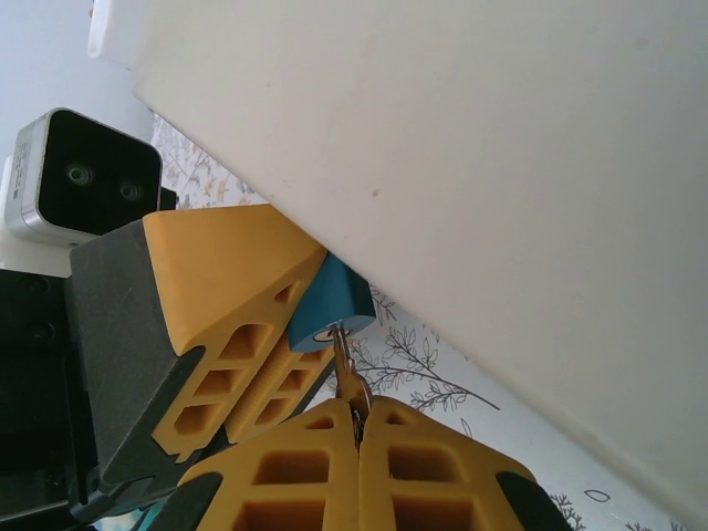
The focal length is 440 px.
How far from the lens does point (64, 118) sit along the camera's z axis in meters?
0.15

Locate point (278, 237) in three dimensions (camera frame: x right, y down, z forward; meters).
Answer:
(-0.017, -0.006, 0.098)

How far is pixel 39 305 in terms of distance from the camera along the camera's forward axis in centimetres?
11.8

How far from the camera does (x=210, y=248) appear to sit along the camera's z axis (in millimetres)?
94

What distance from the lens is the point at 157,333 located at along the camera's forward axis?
3.50 inches

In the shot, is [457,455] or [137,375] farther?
[137,375]

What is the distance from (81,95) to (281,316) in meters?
0.63

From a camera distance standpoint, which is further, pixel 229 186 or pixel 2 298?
pixel 229 186

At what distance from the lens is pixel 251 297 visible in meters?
0.09

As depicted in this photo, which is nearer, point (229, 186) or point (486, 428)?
point (486, 428)

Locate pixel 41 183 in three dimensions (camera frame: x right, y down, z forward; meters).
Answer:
(-0.099, -0.026, 0.137)

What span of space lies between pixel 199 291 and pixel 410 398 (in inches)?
3.81

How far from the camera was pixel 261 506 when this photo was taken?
60 mm

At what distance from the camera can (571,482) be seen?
11.1 cm

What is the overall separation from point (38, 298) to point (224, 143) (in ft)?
0.25

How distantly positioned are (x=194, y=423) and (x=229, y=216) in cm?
5.1

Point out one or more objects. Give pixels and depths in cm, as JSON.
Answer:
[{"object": "key", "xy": [346, 367], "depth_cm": 9.4}, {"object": "blue padlock", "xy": [328, 301], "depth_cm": 9.6}]

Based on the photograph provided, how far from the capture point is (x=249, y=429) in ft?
0.39
